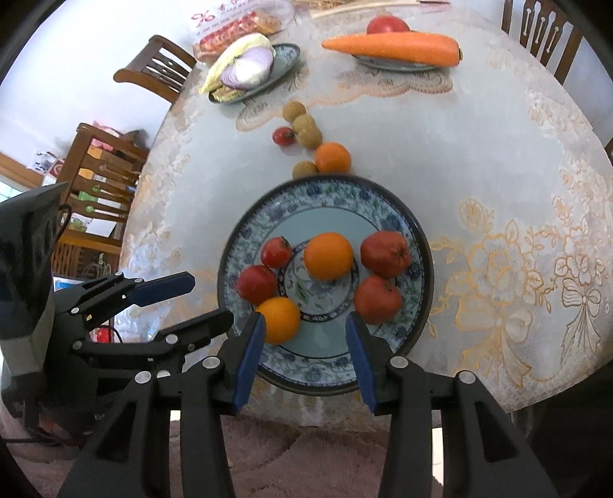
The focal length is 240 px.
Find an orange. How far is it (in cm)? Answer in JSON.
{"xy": [328, 253], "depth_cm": 15.7}
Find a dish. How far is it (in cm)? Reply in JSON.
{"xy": [388, 64], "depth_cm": 21.9}
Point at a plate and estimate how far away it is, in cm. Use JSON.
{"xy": [313, 364], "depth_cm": 16.9}
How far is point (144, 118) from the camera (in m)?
1.13
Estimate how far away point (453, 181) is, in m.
0.17
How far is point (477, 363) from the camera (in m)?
0.13
